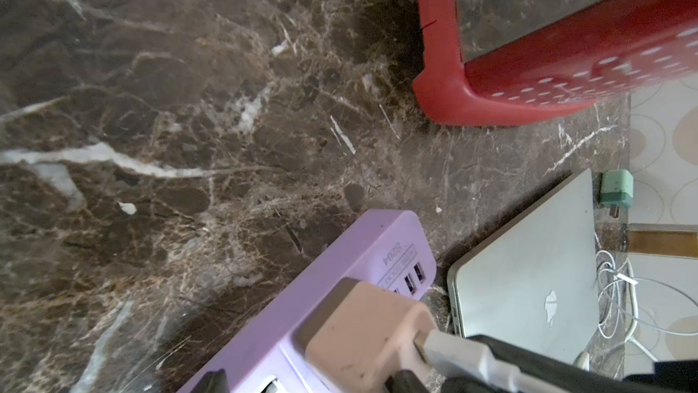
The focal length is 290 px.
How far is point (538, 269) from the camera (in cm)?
29.1
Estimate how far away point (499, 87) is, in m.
0.168
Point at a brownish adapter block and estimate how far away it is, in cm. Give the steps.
Location: (360, 329)
Edge pixels: (336, 391), (415, 301)
Span in pixels = √((415 - 336)² + (391 - 301)²) = 120 px
Actual span ≈ 4.1 cm
Distance from the camera = focal length · actual span / span in pixels = 290 · 4.1 / 120 = 9.9 cm
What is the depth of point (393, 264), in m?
0.157
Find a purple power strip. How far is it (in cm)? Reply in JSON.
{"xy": [380, 253], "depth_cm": 15.2}
